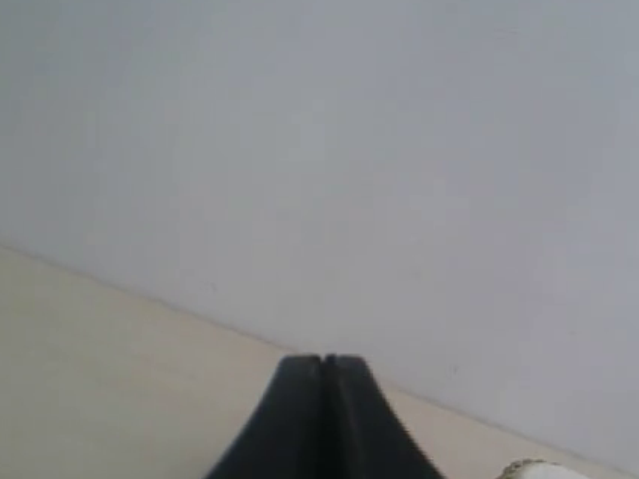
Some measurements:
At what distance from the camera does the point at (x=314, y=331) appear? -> ~75cm
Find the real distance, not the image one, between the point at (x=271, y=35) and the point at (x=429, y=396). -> ~40cm
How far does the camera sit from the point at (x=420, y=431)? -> ~72cm
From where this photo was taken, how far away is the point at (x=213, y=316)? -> ~75cm
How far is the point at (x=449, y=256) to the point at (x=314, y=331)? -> ~16cm
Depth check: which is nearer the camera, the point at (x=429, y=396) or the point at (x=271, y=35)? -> the point at (x=271, y=35)
